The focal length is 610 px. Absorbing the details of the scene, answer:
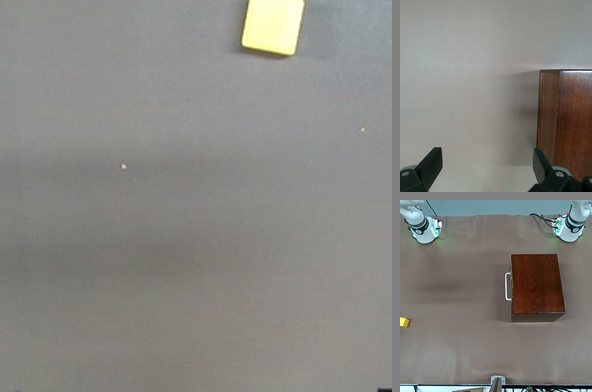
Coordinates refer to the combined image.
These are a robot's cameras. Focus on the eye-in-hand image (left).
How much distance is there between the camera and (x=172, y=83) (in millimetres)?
609

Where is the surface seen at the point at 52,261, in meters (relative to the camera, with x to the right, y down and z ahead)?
(-0.153, 0.070, 0.663)

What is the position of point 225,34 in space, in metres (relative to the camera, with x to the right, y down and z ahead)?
(0.030, -0.159, 0.594)

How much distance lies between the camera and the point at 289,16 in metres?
0.54

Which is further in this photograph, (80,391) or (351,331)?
(80,391)

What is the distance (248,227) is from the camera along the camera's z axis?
631 mm

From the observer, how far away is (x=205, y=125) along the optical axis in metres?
0.61

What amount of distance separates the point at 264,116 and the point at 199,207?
11.6cm

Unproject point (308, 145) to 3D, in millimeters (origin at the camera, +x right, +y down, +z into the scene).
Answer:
(115, -51, 607)

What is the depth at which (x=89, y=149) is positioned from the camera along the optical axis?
633mm

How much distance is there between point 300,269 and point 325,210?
6.9cm

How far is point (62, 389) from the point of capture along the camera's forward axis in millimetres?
694

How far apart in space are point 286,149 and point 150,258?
0.606ft

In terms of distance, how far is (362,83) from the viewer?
58.8 centimetres

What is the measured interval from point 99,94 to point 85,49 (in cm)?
4.7

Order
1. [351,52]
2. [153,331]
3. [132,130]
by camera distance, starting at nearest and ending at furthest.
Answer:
1. [351,52]
2. [132,130]
3. [153,331]

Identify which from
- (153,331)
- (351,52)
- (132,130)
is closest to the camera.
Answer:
(351,52)

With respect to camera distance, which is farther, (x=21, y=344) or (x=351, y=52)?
(x=21, y=344)

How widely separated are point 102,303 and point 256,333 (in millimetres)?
171

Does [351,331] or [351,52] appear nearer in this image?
[351,52]

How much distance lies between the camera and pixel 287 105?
1.972 ft

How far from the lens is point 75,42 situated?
61.2 centimetres

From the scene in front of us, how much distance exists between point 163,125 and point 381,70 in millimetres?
226
